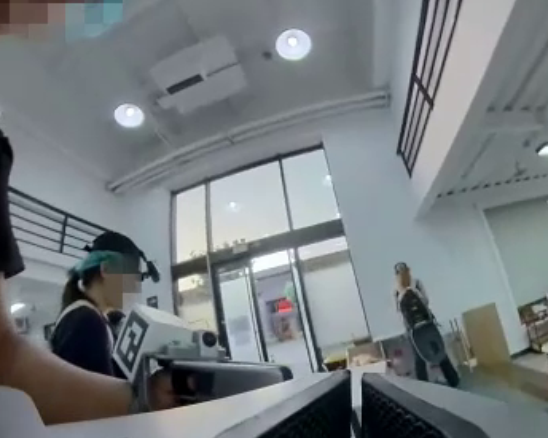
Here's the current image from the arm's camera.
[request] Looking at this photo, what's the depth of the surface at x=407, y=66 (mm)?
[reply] I'd estimate 2944 mm.
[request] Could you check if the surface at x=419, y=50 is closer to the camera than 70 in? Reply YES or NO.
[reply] NO
